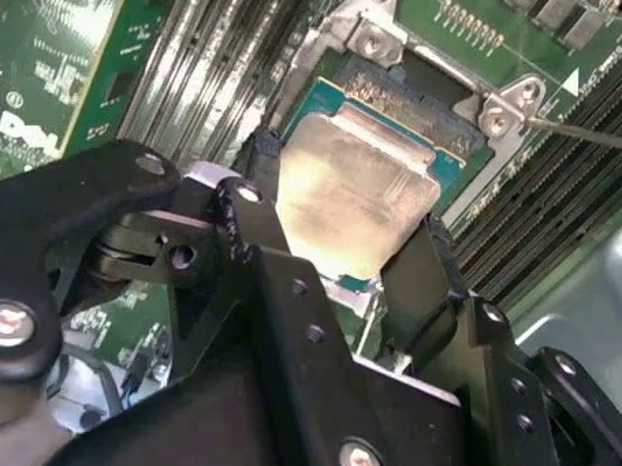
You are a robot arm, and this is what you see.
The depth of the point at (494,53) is 16.1 cm.
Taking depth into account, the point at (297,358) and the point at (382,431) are 1.4 cm apart.
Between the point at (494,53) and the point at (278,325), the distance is 12.2 cm.
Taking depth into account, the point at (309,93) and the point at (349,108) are 1.1 cm apart.
